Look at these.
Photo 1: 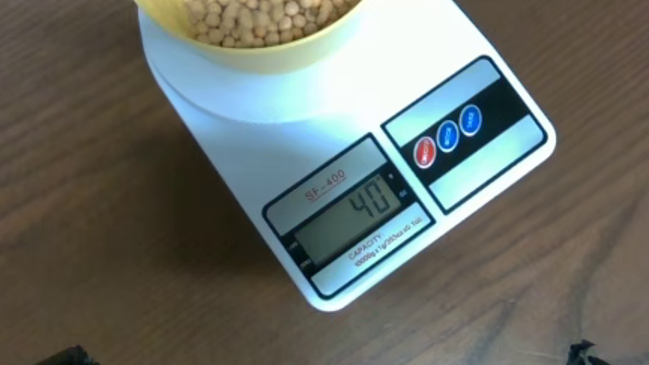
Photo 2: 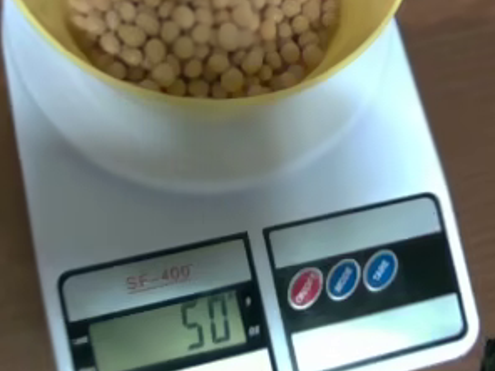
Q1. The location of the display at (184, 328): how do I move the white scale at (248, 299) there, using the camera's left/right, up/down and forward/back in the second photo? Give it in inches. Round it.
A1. left 1 inch, down 0 inches, back 0 inches

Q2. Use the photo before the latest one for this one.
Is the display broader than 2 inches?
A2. nope

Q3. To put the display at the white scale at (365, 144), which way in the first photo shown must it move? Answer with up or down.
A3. up

